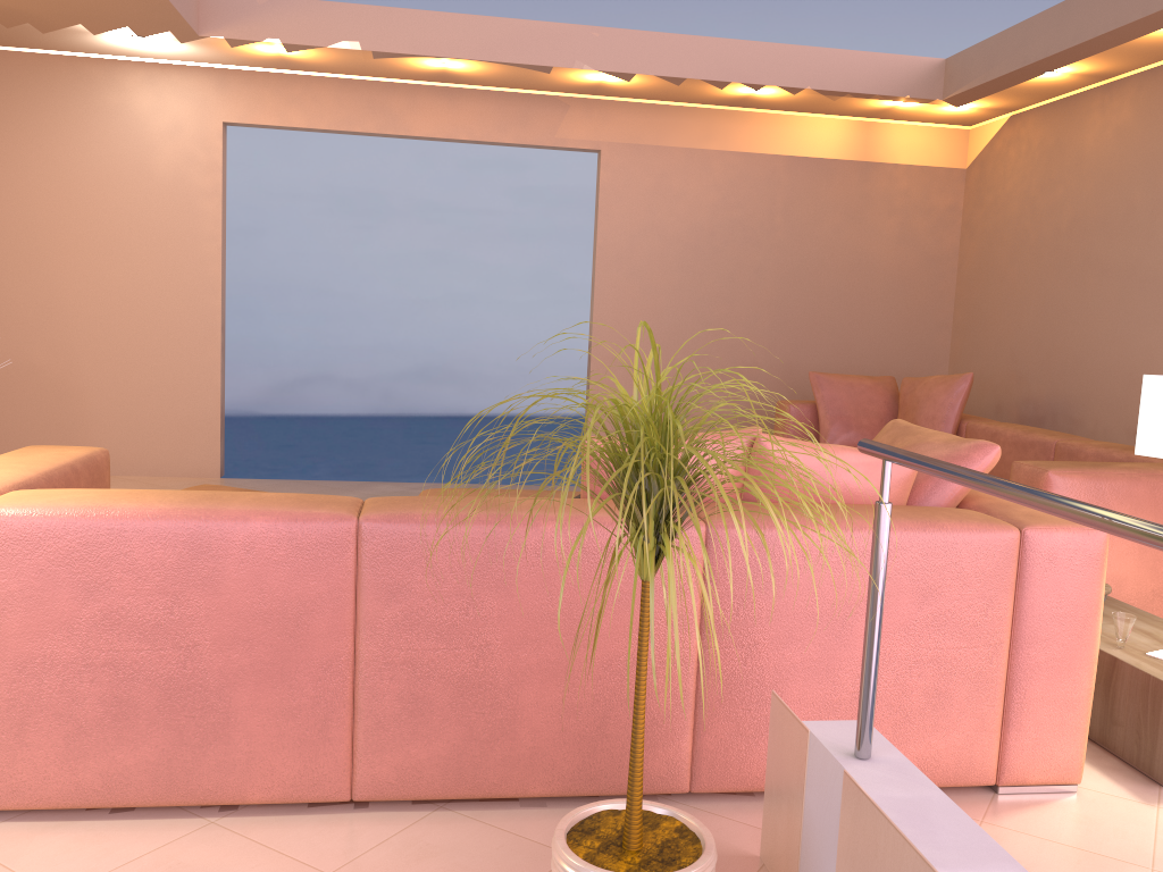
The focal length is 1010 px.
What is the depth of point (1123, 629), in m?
2.708
